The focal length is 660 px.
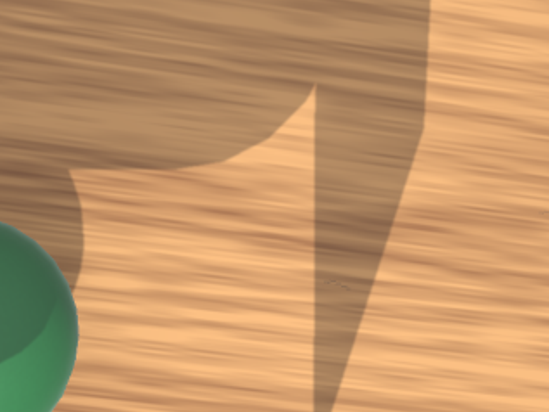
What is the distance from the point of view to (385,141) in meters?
0.131

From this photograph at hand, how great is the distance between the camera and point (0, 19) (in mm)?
115

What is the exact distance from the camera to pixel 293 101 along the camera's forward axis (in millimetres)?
127

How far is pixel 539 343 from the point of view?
14.2 centimetres

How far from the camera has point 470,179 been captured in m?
0.135

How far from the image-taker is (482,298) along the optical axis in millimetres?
138

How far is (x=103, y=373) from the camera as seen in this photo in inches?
4.89
